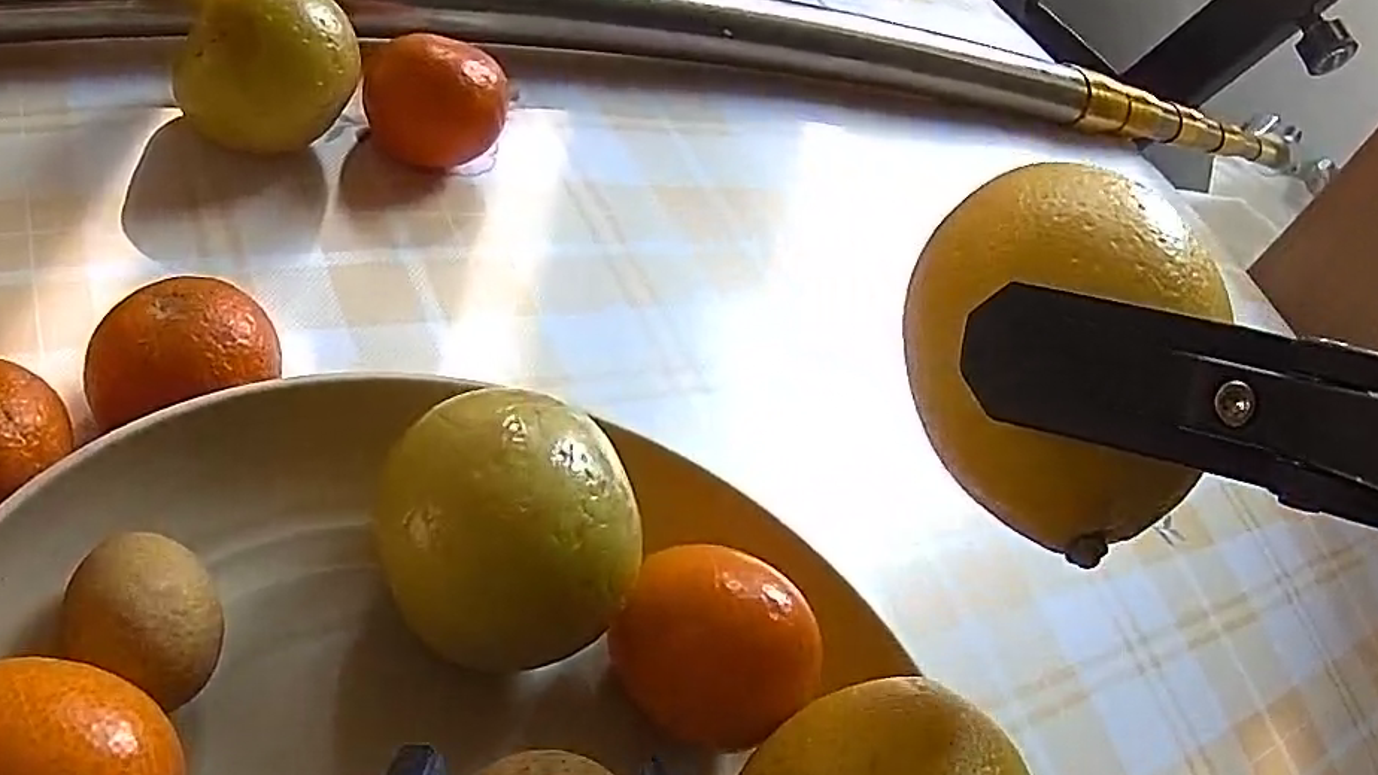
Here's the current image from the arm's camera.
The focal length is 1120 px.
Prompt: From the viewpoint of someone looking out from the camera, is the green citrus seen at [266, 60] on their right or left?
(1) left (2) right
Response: 1

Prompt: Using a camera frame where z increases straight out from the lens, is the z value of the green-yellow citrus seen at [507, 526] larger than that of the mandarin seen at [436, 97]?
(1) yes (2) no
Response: 2

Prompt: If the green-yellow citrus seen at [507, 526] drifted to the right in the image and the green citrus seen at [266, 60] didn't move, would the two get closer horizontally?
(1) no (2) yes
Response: 1

